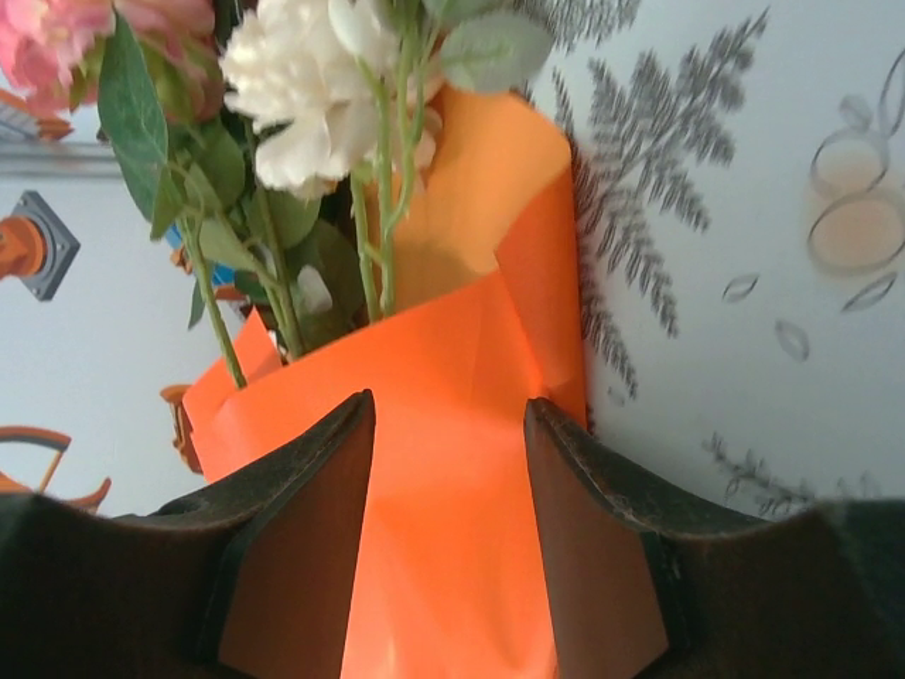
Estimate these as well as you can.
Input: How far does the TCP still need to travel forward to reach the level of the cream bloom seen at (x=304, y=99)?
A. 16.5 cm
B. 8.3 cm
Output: B.
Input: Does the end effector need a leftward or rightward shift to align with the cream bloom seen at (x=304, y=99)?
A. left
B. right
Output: A.
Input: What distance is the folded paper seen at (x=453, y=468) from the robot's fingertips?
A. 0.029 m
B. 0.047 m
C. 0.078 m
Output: A.
